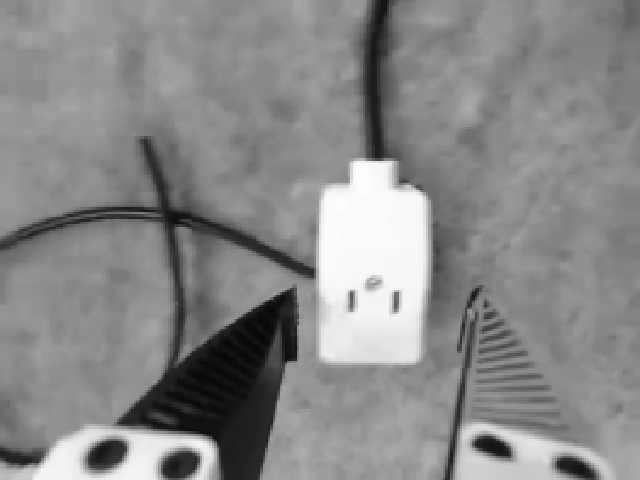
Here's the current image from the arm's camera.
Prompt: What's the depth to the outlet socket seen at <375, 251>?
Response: I'd say 4.6 inches.

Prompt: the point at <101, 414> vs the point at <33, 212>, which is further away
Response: That's the point at <101, 414>.

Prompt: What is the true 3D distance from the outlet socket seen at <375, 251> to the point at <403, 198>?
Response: Around 0.6 inches.

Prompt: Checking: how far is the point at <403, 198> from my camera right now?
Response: Close to 4.5 inches.

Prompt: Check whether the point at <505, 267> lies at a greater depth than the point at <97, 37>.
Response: Yes

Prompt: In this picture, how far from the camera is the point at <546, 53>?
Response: Depth: 4.3 inches.

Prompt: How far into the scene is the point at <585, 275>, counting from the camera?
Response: 5.4 inches, roughly.

